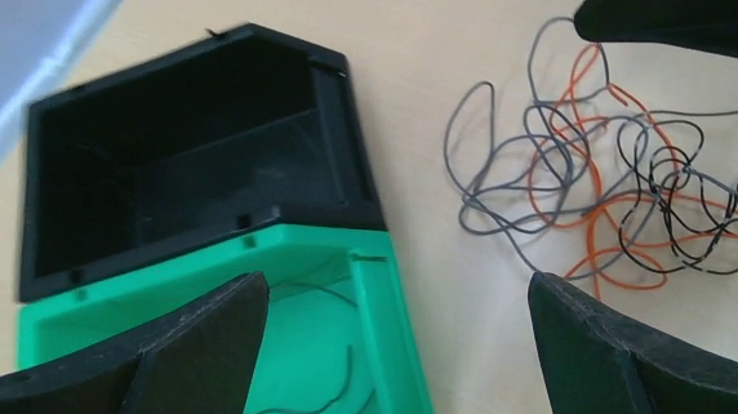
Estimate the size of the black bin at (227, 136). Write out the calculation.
Actual size ≈ 17.9 cm
Edges: (26, 185), (356, 118)
Apparent size = √((356 - 26)² + (185 - 118)²) = 337 px
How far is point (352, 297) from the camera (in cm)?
29.0
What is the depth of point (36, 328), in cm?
23.8
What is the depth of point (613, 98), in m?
0.302
